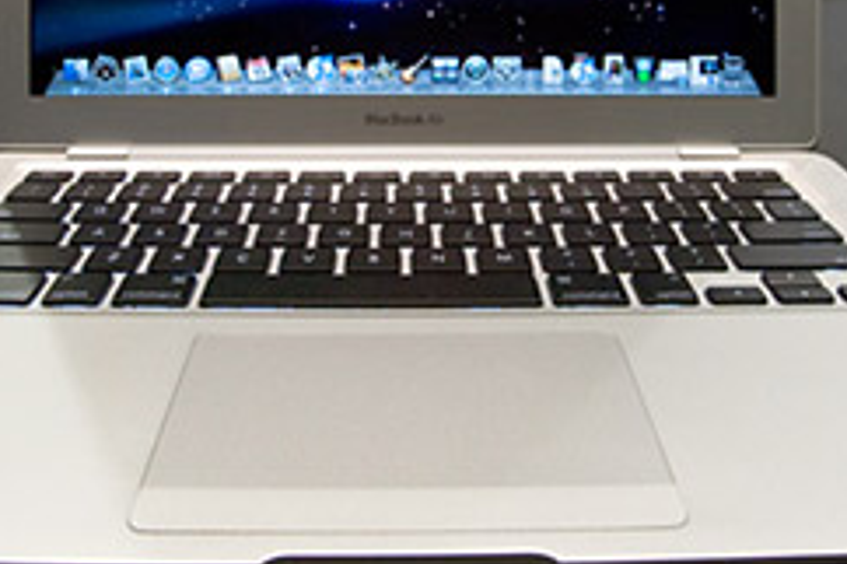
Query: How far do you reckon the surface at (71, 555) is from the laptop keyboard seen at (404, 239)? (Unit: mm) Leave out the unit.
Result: 147
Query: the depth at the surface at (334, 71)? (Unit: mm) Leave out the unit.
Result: 426
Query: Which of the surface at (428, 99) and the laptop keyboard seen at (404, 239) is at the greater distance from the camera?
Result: surface at (428, 99)
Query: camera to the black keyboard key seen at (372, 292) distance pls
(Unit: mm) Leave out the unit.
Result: 318
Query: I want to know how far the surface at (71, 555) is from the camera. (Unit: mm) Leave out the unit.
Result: 227
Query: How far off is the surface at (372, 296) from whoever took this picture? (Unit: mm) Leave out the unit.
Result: 317
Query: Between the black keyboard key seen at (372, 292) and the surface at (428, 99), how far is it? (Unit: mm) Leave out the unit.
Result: 118
